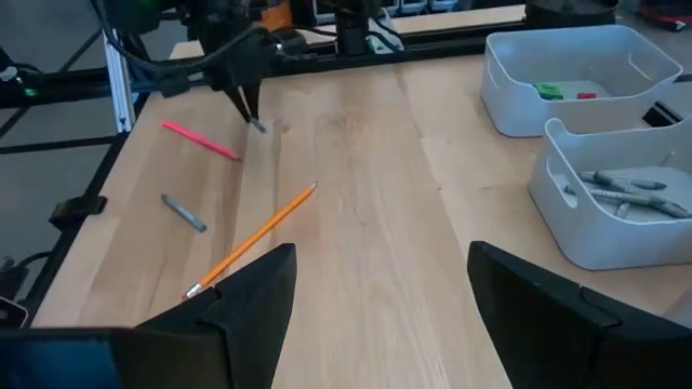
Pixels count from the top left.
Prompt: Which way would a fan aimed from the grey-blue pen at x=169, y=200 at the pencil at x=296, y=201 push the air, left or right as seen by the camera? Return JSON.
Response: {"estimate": "right"}

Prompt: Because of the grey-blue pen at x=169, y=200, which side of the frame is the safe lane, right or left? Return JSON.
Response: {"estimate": "right"}

